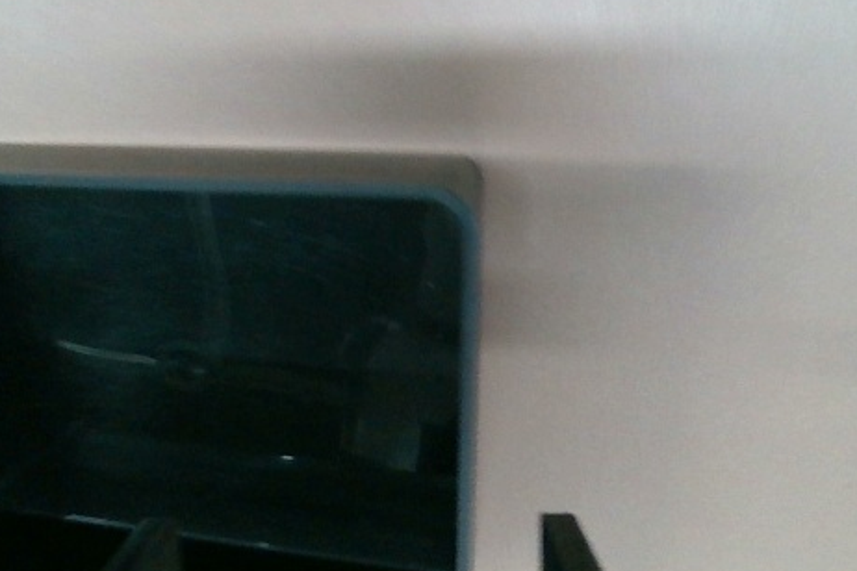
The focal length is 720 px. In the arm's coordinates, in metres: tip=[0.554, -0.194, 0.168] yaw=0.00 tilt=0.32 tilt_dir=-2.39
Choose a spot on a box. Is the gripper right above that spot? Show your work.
Box: at (75, 342)
Going straight down, the gripper lands at: (470, 281)
Offset right in the image: about -0.216 m
Offset up in the image: about -0.050 m
Image right, in the arm's axes = (cos(yaw), sin(yaw)) = (cos(0.00), sin(0.00)) = (1.000, 0.000)
Image up, in the arm's axes = (-sin(yaw), cos(yaw)) = (0.000, 1.000)
Move = offset right * image right + offset up * image up = -0.216 * (1.000, 0.000) + (-0.050) * (0.000, 1.000) = (-0.216, -0.050) m
Target = tip + move = (0.554, -0.194) + (-0.216, -0.050) = (0.338, -0.244) m
Distance to move = sqrt((-0.216)^2 + (-0.050)^2) = 0.222 m
Lined up (within 0.02 m)? 0.222 >= 0.02, so no
